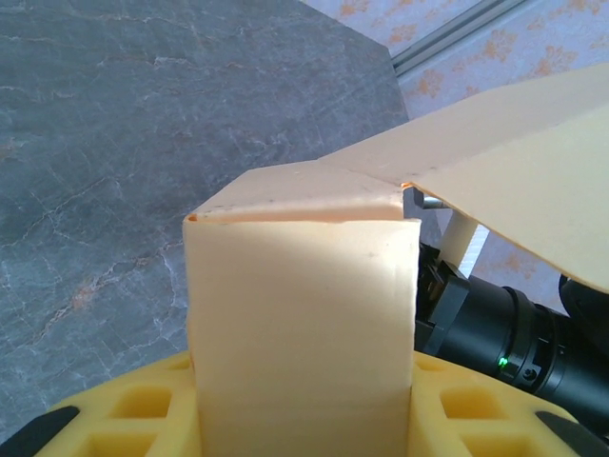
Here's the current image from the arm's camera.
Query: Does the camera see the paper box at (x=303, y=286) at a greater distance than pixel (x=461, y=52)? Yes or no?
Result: no
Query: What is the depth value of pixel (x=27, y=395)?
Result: Maybe 20.8 centimetres.
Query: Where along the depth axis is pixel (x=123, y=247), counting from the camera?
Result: About 26.5 centimetres from the camera.
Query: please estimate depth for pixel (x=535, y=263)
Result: About 59.7 centimetres from the camera.
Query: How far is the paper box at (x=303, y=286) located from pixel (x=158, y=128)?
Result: ~28.9 centimetres
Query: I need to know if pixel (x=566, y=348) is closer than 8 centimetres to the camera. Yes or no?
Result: no
